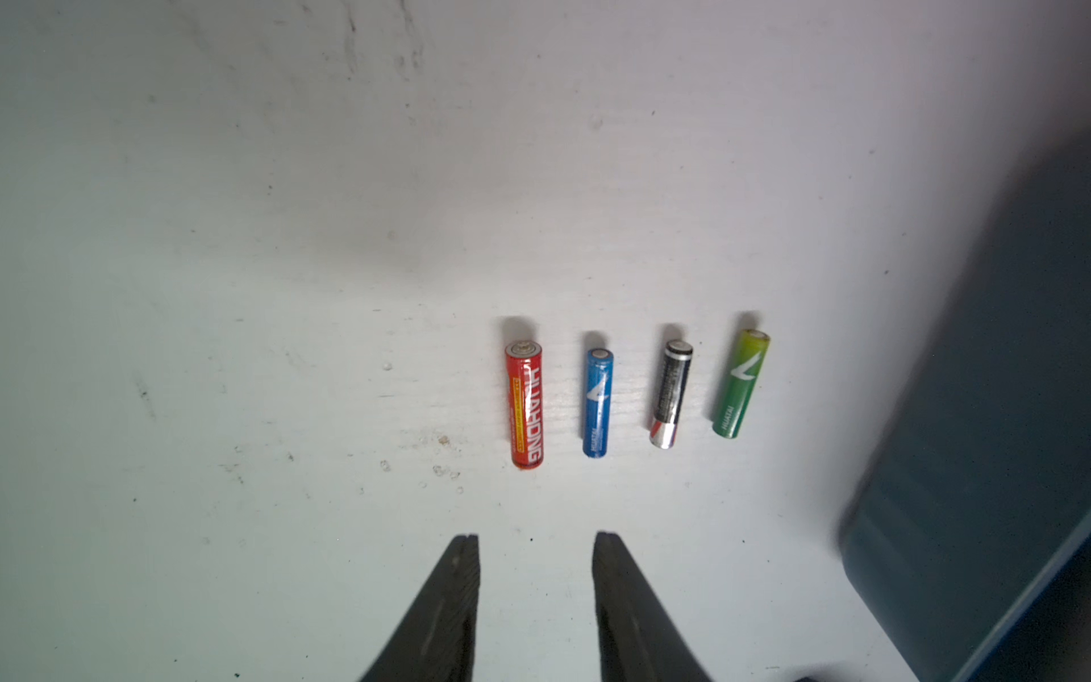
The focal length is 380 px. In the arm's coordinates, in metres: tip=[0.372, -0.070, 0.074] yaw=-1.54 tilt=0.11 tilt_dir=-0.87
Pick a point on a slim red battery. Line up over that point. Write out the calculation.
Slim red battery: at (524, 351)
Where the gripper would land: (529, 423)
Error right in the picture ≈ -0.001 m
Error up in the picture ≈ 0.026 m
Picture right, in the arm's axes = (cos(yaw), sin(yaw)) = (cos(-1.54), sin(-1.54)) = (0.031, -1.000)
Picture up, in the arm's axes = (-sin(yaw), cos(yaw)) = (1.000, 0.031)
Move = error right × picture right + error up × picture up = -0.001 × (0.031, -1.000) + 0.026 × (1.000, 0.031) = (0.026, 0.002) m
Goal = tip + move = (0.372, -0.070) + (0.026, 0.002) = (0.398, -0.068) m
Distance to move = √(0.026² + 0.002²) = 0.026 m
Lined up before moving (within 0.02 m)? 0.026 ≥ 0.02, so no
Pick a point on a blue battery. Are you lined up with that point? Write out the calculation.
Blue battery: at (600, 358)
Where the gripper would land: (529, 423)
Error right in the picture ≈ 0.027 m
Error up in the picture ≈ 0.021 m
Picture right, in the arm's axes = (cos(yaw), sin(yaw)) = (cos(-1.54), sin(-1.54)) = (0.031, -1.000)
Picture up, in the arm's axes = (-sin(yaw), cos(yaw)) = (1.000, 0.031)
Move = error right × picture right + error up × picture up = 0.027 × (0.031, -1.000) + 0.021 × (1.000, 0.031) = (0.022, -0.026) m
Goal = tip + move = (0.372, -0.070) + (0.022, -0.026) = (0.394, -0.096) m
Distance to move = √(0.022² + (-0.026)²) = 0.034 m
Lined up (within 0.02 m)? 0.034 ≥ 0.02, so no
